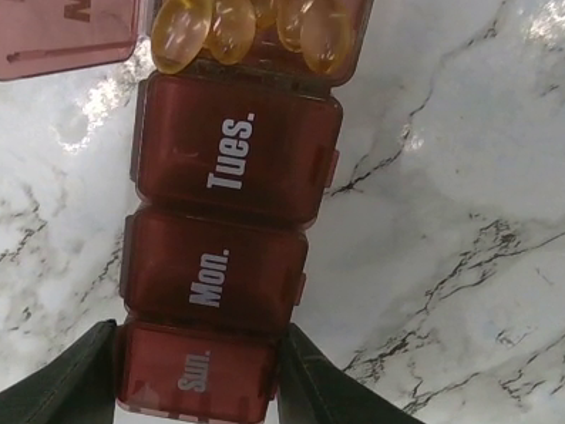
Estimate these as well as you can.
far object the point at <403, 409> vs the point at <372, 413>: point at <403, 409>
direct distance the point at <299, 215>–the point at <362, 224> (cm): 3.2
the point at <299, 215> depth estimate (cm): 11.6
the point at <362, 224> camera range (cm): 14.3
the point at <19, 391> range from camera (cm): 8.9
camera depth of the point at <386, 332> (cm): 15.6
